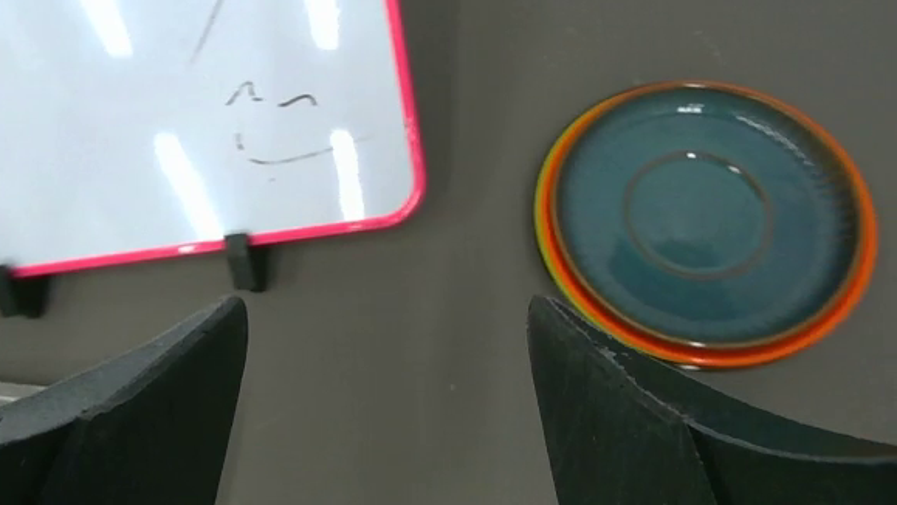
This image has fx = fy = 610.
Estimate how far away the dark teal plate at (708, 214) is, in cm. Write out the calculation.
True size ≈ 13.8 cm
Edge pixels: (558, 216), (857, 216)
Size in the image = 857 - 558 = 299 px
Depth = focal length · true size / size in the image = 610 · 13.8 / 299 = 28.2 cm
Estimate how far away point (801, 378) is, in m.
0.285
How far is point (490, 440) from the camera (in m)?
0.297
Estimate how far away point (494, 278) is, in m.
0.328
